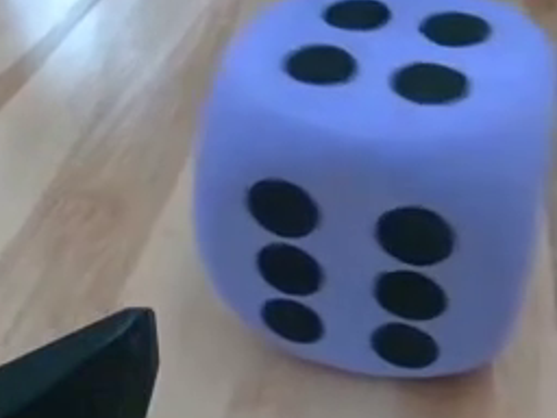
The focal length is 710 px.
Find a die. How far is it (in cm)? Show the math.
Pixel: (375, 183)
Opposite edges: (199, 139), (541, 207)
Size in pixels = sqrt((541 - 199)^2 + (207 - 139)^2) = 349 px
Actual size: about 7.5 cm
Distance = focal length * actual size / size in pixels = 710 * 7.5 / 349 = 15.3 cm
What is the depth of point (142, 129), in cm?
28.3
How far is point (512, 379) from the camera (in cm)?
19.0
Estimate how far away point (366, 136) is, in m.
0.140
